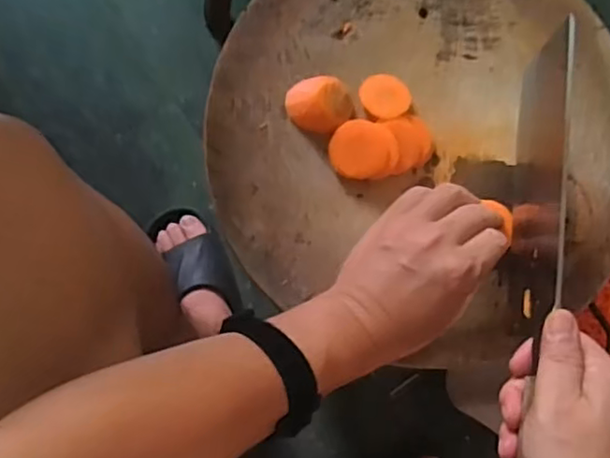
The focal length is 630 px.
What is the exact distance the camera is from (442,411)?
847 millimetres

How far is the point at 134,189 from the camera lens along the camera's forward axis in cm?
89.3

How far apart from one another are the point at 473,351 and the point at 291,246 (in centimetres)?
15.9

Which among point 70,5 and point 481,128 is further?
point 70,5

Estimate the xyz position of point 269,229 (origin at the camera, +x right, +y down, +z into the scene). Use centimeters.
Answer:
(-2.6, 0.2, 47.2)

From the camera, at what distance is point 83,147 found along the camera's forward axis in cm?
90.8

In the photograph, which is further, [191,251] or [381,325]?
[191,251]

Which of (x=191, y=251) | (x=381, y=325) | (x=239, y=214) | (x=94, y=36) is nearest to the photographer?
(x=381, y=325)

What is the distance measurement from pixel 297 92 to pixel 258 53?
0.153 ft

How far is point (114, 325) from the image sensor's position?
0.448 meters

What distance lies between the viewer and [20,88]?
915 millimetres

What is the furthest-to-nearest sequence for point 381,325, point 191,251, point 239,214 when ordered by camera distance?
point 191,251
point 239,214
point 381,325

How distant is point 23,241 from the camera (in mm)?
393

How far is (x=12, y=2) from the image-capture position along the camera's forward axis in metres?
0.947

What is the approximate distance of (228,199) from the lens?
0.476 meters

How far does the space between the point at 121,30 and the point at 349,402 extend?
0.627 metres

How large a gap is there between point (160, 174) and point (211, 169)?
0.448 m

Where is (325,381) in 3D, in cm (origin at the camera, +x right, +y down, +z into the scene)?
(1.2, 9.1, 36.6)

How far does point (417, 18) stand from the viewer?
513 millimetres

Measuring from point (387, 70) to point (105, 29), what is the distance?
0.591 meters

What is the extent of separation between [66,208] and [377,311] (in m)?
0.216

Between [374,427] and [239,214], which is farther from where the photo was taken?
[374,427]

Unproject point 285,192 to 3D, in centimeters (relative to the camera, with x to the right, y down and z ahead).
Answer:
(-1.4, -2.6, 47.7)
